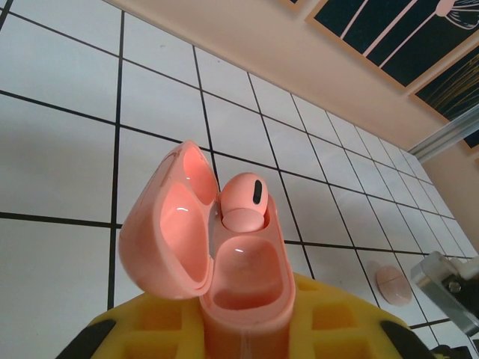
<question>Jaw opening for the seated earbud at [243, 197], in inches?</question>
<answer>0.6 inches or so.</answer>
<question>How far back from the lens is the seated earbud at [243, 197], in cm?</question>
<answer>I'd estimate 8.7 centimetres.</answer>
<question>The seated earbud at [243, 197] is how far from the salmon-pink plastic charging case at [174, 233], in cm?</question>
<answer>The distance is about 2.7 centimetres.</answer>
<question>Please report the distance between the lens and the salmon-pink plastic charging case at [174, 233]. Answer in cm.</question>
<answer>The salmon-pink plastic charging case at [174, 233] sits about 6.7 centimetres away.</answer>
